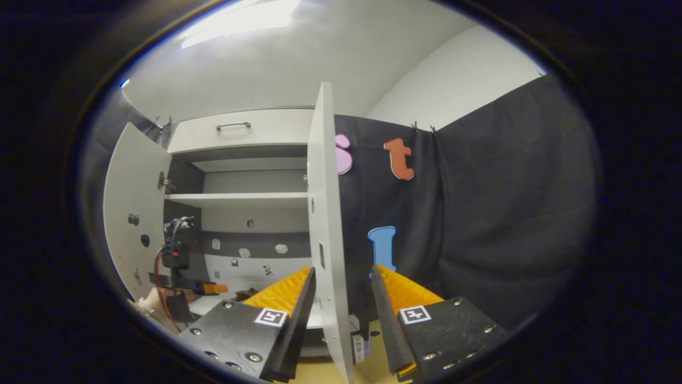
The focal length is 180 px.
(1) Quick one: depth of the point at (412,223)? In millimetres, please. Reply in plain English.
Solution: The distance from the camera to the point at (412,223) is 782 mm.
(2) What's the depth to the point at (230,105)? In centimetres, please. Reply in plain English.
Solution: In this image, the depth of the point at (230,105) is roughly 152.2 cm.
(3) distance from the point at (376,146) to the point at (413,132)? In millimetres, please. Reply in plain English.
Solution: Measured point to point, the point at (376,146) and the point at (413,132) are 390 mm apart.
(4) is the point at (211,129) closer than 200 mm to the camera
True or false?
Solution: false
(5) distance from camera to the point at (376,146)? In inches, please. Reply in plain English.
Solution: The camera is separated from the point at (376,146) by 33.1 in.
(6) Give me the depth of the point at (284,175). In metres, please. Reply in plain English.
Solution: The camera is separated from the point at (284,175) by 0.672 m.
